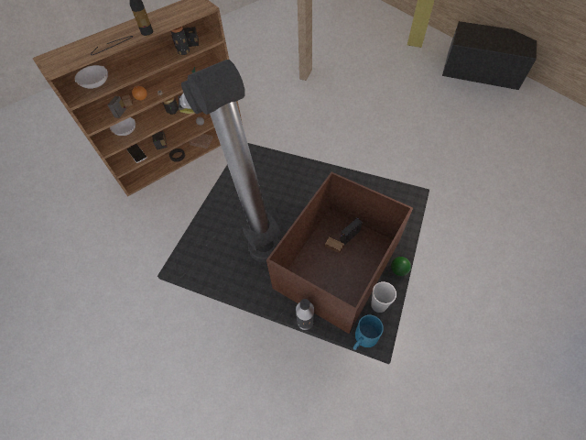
Q1. Tell me if the bottle seen at column 305, row 314 is beyond 0.5m from the camera.
A: Yes
B: No
A1. A

Q2. The mug seen at column 369, row 330 is how far from the camera?
A: 0.73m
B: 1.18m
A2. B

Q3. How far into the scene is the box seen at column 351, row 231, counting from the camera?
A: 2.70m
B: 1.31m
A3. B

Q4. Compare the depth of the point at column 325, row 305 and the point at column 312, row 167. Which is farther?
A: the point at column 312, row 167
B: the point at column 325, row 305
A4. A

